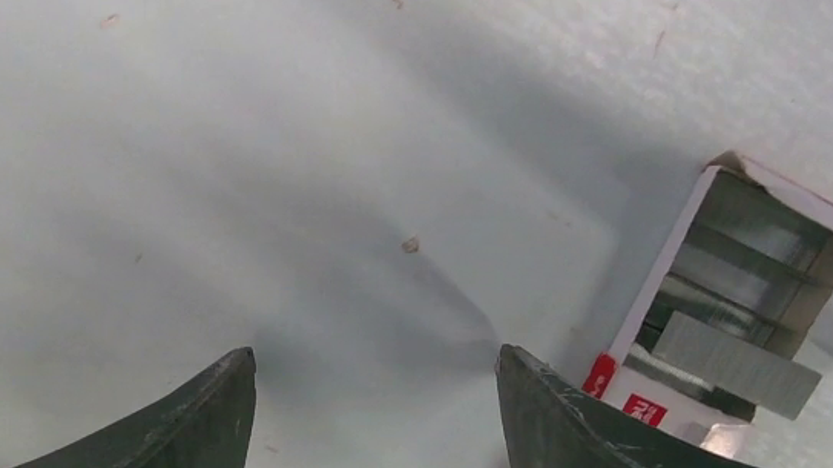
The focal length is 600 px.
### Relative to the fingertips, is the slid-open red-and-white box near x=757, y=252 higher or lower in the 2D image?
The slid-open red-and-white box near x=757, y=252 is higher in the 2D image.

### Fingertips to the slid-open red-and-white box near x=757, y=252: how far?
About 9.6 cm from the slid-open red-and-white box near x=757, y=252.

